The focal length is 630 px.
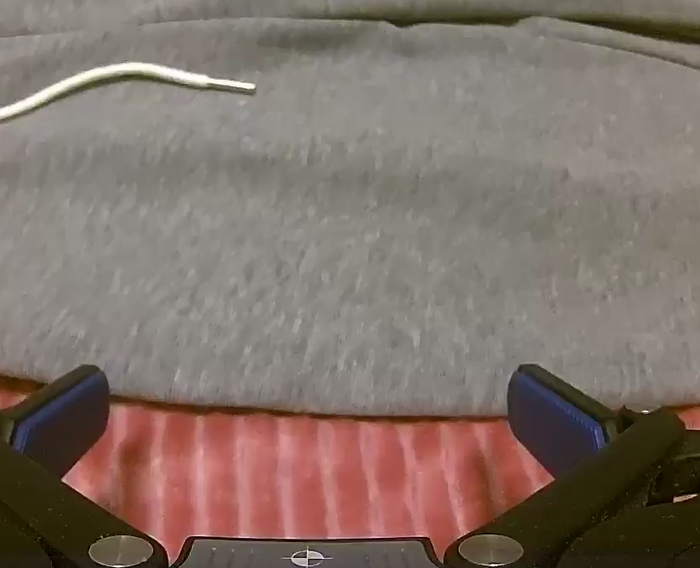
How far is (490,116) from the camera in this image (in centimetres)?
27.9

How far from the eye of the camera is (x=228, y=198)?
236mm

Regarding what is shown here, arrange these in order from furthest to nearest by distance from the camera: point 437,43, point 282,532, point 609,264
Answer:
1. point 437,43
2. point 609,264
3. point 282,532

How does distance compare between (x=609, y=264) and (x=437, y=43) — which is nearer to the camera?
(x=609, y=264)

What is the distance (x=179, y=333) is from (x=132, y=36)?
0.17 m

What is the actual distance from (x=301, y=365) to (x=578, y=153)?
0.17 metres

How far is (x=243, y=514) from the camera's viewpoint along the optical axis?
0.576 feet

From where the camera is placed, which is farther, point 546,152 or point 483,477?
point 546,152

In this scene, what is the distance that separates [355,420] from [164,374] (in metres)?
0.06

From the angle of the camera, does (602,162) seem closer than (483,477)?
No

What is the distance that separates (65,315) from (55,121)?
0.10m

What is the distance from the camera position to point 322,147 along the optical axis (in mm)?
256

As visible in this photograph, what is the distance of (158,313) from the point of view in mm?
205

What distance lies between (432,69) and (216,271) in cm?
15.6

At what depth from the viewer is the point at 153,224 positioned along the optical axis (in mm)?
227

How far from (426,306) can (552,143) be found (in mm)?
112

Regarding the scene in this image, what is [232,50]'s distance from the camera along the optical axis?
0.28 meters

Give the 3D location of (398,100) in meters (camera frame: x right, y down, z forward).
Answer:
(0.023, -0.084, 0.279)

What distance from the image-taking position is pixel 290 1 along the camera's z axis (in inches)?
11.91

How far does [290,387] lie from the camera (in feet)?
0.64

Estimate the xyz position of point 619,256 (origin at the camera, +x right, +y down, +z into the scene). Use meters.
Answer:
(0.110, -0.009, 0.239)

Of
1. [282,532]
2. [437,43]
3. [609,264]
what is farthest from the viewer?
[437,43]

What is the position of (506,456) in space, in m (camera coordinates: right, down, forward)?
(0.051, 0.057, 0.195)
